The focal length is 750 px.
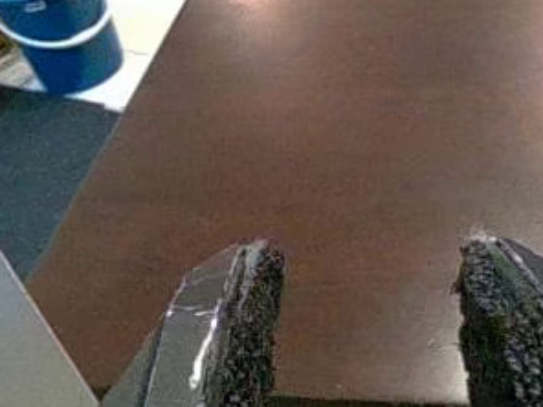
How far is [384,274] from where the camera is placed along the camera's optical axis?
285 mm

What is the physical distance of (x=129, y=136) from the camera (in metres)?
0.390

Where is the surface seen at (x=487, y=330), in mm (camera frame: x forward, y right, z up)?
(96, 27, -16)

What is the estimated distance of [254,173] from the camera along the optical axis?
0.346 meters

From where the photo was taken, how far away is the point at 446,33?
399mm

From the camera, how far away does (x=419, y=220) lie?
30.2 centimetres

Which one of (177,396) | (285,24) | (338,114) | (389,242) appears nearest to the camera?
(177,396)

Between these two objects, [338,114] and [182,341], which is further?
[338,114]

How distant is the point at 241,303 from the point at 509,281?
34mm

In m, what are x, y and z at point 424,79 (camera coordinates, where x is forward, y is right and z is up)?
(0.373, 0.075, 0.061)

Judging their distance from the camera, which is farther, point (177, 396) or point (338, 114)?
point (338, 114)

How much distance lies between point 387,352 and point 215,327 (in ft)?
0.591

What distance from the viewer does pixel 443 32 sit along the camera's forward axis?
40.1cm

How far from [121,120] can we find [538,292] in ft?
1.107

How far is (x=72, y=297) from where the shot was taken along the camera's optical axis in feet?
1.025

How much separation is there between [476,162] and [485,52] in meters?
0.087

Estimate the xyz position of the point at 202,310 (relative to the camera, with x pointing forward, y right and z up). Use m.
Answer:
(0.090, -0.008, -0.013)

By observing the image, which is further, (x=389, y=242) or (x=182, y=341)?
(x=389, y=242)

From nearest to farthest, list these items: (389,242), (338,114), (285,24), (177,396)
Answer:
1. (177,396)
2. (389,242)
3. (338,114)
4. (285,24)

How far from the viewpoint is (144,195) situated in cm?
35.2

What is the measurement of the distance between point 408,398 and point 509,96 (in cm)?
16.8

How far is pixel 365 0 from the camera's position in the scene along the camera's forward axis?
44.2cm
